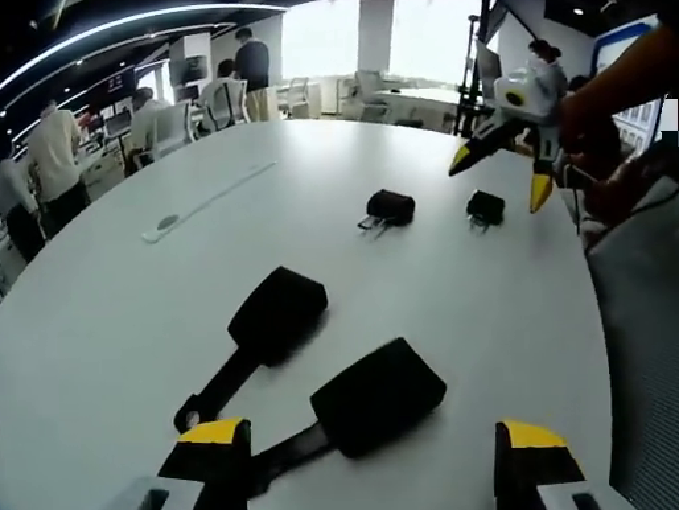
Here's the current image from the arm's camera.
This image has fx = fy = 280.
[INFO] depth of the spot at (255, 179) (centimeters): 46.6
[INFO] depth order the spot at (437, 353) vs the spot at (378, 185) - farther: spot at (378, 185)
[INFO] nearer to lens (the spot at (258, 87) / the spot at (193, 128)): spot at (193, 128)
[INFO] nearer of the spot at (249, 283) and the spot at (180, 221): spot at (249, 283)
